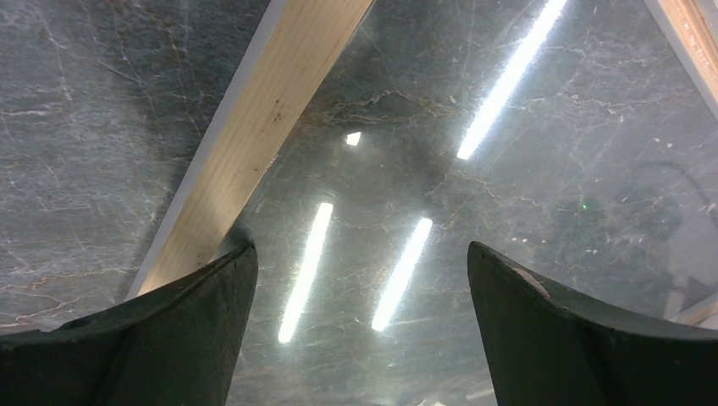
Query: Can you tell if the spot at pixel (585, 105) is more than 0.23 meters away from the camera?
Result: No
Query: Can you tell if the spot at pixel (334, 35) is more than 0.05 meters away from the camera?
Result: Yes
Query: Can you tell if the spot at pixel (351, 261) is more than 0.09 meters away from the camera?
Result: Yes
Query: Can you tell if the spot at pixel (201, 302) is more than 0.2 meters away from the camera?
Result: No
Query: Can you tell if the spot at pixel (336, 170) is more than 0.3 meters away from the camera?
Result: No
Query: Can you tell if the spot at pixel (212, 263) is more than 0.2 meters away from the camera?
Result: No
